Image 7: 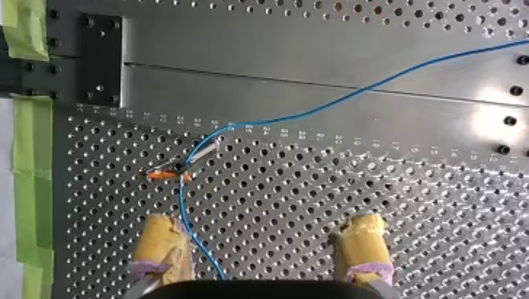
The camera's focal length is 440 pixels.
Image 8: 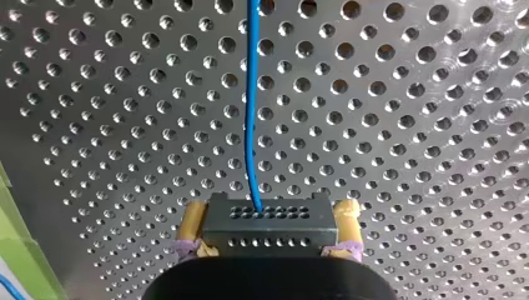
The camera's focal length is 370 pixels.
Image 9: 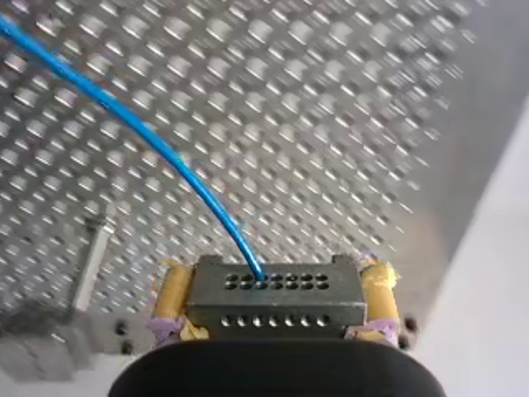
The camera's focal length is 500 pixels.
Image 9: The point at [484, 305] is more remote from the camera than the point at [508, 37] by 16 centimeters.
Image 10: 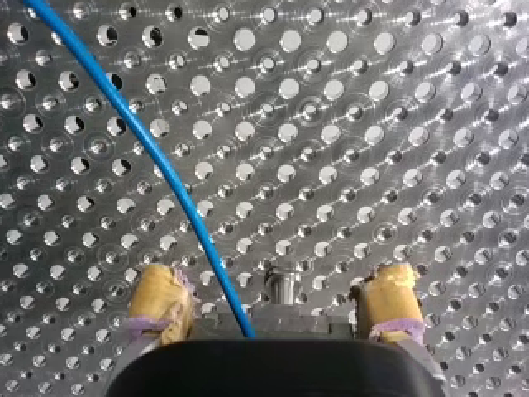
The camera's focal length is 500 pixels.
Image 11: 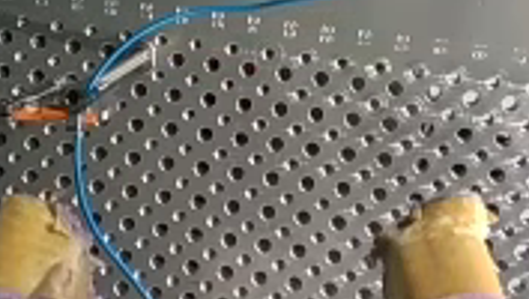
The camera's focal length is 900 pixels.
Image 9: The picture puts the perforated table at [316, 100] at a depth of 27 centimeters.
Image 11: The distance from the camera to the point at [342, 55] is 48 centimeters.
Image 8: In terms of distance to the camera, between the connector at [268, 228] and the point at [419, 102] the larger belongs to the point at [419, 102].
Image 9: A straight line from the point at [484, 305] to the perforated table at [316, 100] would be 25 centimeters long.
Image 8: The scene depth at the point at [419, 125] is 21 centimeters.
